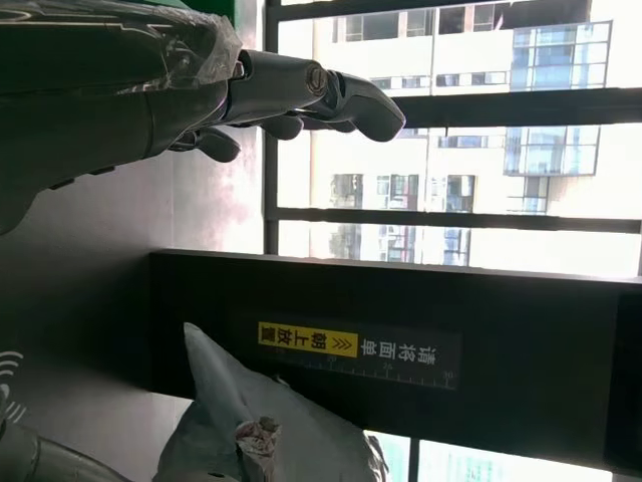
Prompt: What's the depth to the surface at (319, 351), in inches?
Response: That's 14.9 in.

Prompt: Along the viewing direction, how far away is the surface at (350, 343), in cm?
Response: Roughly 37.1 cm from the viewpoint.

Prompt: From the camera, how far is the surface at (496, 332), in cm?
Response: Its depth is about 34.3 cm.

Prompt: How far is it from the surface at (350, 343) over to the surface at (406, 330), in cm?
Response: Estimated: 4.8 cm.

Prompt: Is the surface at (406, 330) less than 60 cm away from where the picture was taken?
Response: Yes

